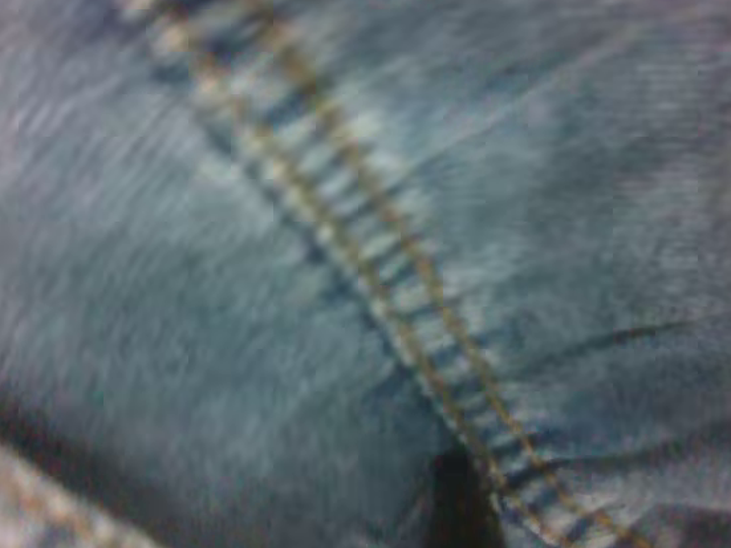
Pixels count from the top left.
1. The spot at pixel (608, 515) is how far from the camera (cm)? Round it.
13
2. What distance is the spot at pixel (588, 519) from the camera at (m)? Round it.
0.13
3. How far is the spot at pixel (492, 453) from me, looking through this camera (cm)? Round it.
13
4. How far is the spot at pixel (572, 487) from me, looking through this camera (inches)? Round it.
5
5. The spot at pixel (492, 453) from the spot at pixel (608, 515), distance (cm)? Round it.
2
